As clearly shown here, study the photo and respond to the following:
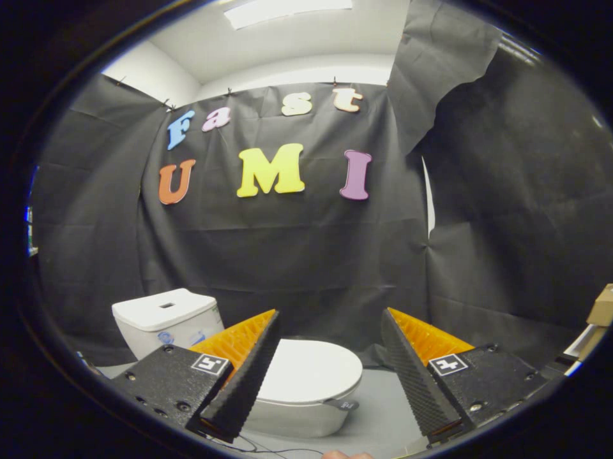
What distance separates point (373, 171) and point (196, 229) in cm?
114.8

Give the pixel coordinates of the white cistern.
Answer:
(166, 317)

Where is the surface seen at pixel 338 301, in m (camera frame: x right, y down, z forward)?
(0.175, 0.474, 1.106)

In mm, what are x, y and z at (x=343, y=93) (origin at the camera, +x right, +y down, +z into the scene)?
(202, -1036, 1049)

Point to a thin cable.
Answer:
(263, 449)

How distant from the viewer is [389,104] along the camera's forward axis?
0.986 meters

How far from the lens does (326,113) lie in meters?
1.075

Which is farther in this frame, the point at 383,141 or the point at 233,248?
the point at 233,248

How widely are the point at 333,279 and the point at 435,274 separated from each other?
21.71 inches

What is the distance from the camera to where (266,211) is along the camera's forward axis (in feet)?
3.764

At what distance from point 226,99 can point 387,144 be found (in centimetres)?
129.3

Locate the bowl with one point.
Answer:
(298, 418)

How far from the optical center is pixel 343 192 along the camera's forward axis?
1065mm

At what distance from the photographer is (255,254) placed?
1.161 m

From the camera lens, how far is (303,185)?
110.8cm

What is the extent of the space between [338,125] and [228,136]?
0.726 metres

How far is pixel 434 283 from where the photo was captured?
29.91 inches

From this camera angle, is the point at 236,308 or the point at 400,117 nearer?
the point at 400,117

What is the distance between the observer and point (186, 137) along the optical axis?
1.238 meters

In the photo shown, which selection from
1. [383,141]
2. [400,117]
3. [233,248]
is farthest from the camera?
[233,248]
